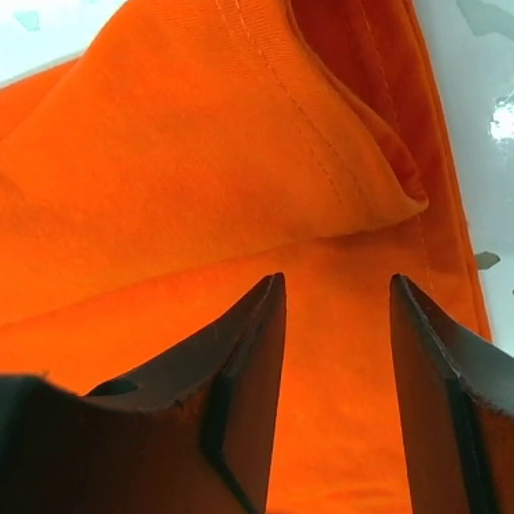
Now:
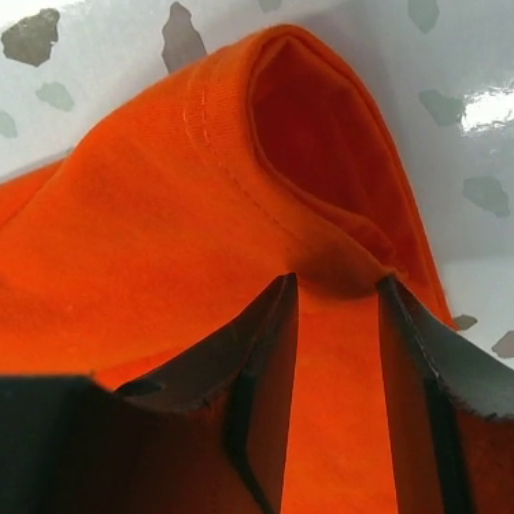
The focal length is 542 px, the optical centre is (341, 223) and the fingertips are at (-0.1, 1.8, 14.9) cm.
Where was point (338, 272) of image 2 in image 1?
[359, 190]
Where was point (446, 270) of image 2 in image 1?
[471, 200]
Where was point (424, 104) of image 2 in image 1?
[460, 10]
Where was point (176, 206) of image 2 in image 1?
[196, 107]
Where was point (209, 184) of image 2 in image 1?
[233, 81]
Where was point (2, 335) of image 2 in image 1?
[10, 240]
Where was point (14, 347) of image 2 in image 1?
[22, 259]
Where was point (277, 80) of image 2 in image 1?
out of view
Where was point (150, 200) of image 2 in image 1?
[170, 99]
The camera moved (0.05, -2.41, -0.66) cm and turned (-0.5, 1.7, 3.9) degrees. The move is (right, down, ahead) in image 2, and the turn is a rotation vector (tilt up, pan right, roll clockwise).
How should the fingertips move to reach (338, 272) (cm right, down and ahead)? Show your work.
Same point in image 1: (359, 190)
Lens distortion: small
Without the rotation = (359, 190) rotated by (0.5, -1.7, -3.9) degrees = (340, 185)
Parallax in y = 185 - 272 = -87 px
Pixels from centre = 185 - 223 = -38 px
Depth = (focal length * move down - pixels from centre * move ahead) / parallax = (542 * (-2.41) - (-38) * (-0.66)) / (-87) = (-1306.22 - 25.08) / (-87) = -1331.3 / (-87) = 15.3 cm
Right of the camera = (x - centre x) * depth / focal length = (338 - 341) * 15.3 / 542 = -0.1 cm
Down from the camera = (y - centre y) * depth / focal length = (272 - 223) * 15.3 / 542 = 1.4 cm
From the fingertips = (right, down, depth) - fingertips = (-0.1, 1.4, 15.3) - (-0.1, 1.8, 14.9) = (0.0, -0.4, 0.4) cm
Between the fingers? maybe
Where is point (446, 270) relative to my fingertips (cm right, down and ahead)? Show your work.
Same point in image 1: (471, 200)
Lens distortion: small
Without the rotation = (471, 200) rotated by (0.5, -1.7, -3.9) degrees = (452, 187)
Parallax in y = 187 - 270 = -83 px
Pixels from centre = 187 - 223 = -36 px
Depth = (focal length * move down - pixels from centre * move ahead) / parallax = (542 * (-2.41) - (-36) * (-0.66)) / (-83) = (-1306.22 - 23.76) / (-83) = -1329.98 / (-83) = 16.0 cm
Right of the camera = (x - centre x) * depth / focal length = (446 - 341) * 16.0 / 542 = 3.1 cm
Down from the camera = (y - centre y) * depth / focal length = (270 - 223) * 16.0 / 542 = 1.4 cm
From the fingertips = (right, down, depth) - fingertips = (3.1, 1.4, 16.0) - (-0.1, 1.8, 14.9) = (3.2, -0.4, 1.1) cm
Between the fingers? maybe
